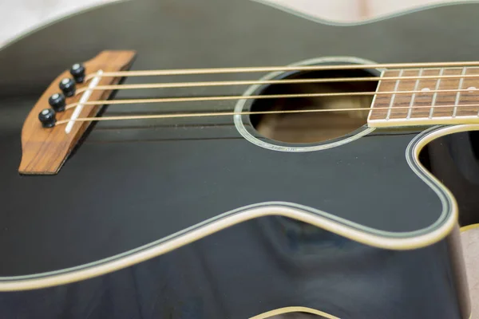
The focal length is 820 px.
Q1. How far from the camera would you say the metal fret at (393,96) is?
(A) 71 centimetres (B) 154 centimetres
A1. (A) 71 centimetres

